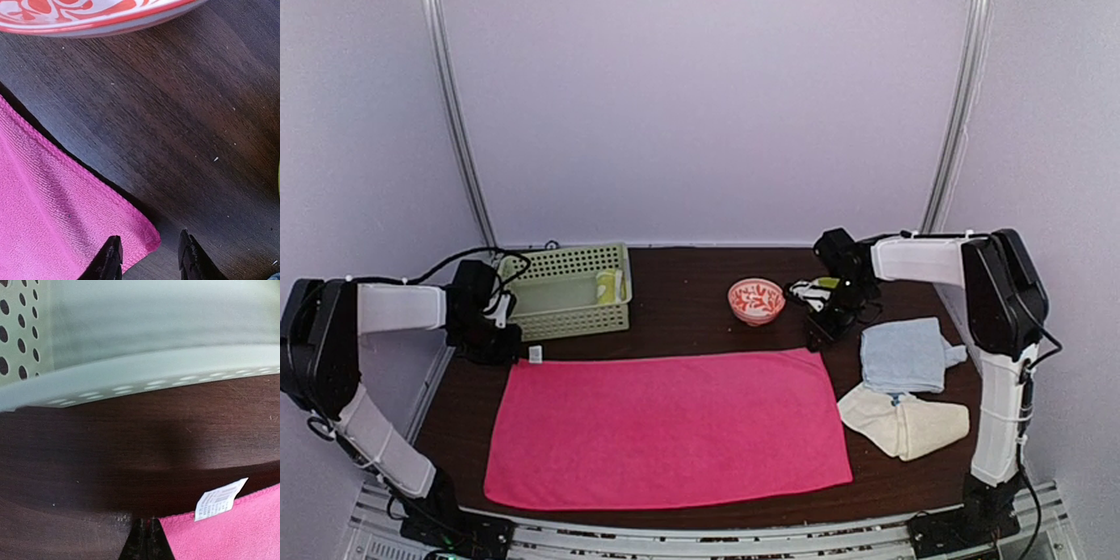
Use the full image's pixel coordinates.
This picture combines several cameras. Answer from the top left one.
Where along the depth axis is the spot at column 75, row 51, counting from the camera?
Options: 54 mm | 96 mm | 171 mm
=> 96 mm
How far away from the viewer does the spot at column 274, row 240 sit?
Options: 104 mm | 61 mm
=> 104 mm
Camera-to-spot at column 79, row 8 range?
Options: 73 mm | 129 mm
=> 73 mm
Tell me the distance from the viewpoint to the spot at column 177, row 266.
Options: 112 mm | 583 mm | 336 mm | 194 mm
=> 112 mm
